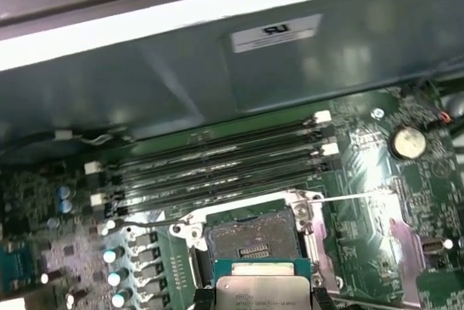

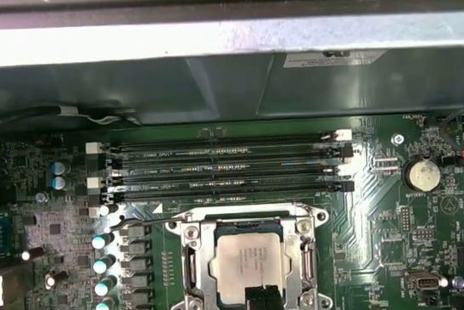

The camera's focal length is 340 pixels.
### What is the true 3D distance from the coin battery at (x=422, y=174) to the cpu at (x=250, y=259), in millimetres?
approximately 119 mm

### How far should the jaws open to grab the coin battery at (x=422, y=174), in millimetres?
approximately 23 mm

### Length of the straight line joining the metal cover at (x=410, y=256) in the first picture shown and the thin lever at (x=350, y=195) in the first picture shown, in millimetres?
approximately 54 mm

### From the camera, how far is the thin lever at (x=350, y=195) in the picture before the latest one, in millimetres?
approximately 221 mm

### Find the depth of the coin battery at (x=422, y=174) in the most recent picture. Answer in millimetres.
approximately 210 mm

